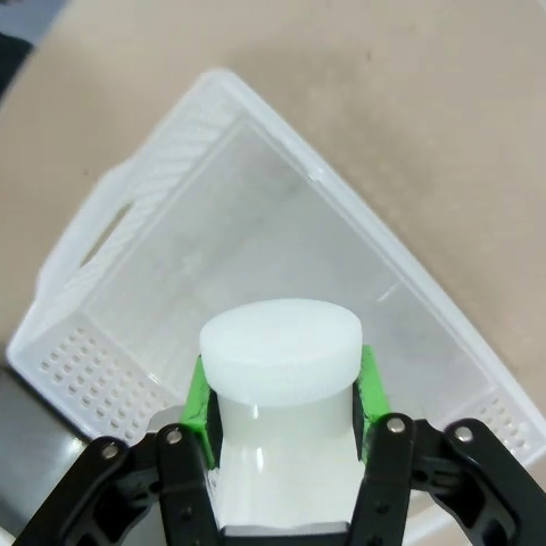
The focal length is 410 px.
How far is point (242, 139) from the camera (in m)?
0.237
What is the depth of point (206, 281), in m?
0.271
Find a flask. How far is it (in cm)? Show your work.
Location: (280, 348)
Edge pixels: (220, 415), (352, 412)
Size in the image = sqrt((352 - 220)**2 + (415 - 412)**2) = 132 px
Real size ~ 4.2 cm
Depth = focal length * real size / size in the image = 410 * 4.2 / 132 = 13.0 cm
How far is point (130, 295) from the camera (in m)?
0.278
